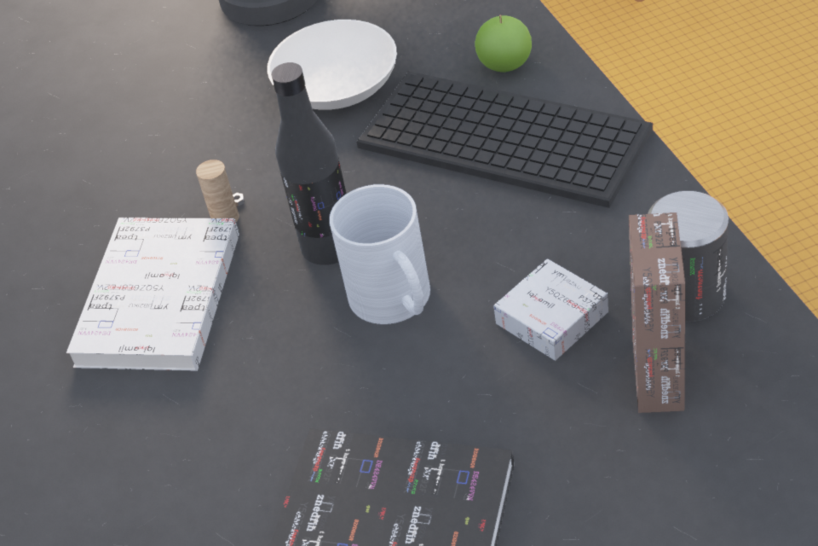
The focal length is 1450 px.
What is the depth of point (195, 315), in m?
1.46
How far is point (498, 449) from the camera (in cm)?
129.1
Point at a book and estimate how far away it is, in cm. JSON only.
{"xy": [155, 294], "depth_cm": 148.2}
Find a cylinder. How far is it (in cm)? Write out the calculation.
Position in the image: (216, 190)
Edge pixels: (207, 160), (224, 217)
Span in pixels = √((224 - 207)² + (217 - 160)²) = 59 px
Real span ≈ 6.5 cm
Depth = focal length × real span / span in pixels = 1450 × 6.5 / 59 = 159.7 cm
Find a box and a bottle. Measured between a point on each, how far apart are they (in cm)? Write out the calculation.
Box: pixel (551, 309), depth ≈ 139.1 cm
Bottle: pixel (307, 165), depth ≈ 141.4 cm
Gap across the image ≈ 27.4 cm
Depth gap = 141.4 - 139.1 = 2.3 cm
Total distance = √(gap across the image² + depth gap²) = √(27.4² + 2.3²) = 27.5 cm
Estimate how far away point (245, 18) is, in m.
1.81
